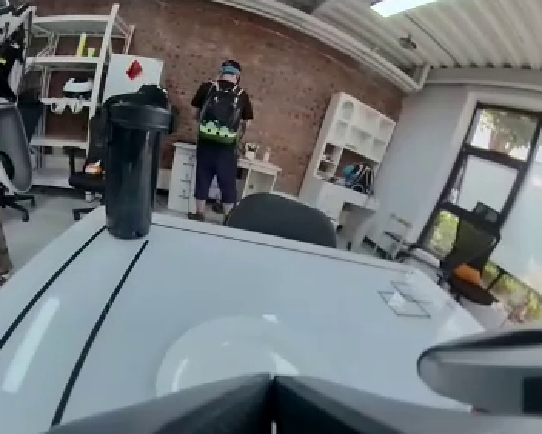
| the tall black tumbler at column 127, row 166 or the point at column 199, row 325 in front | point at column 199, row 325 |
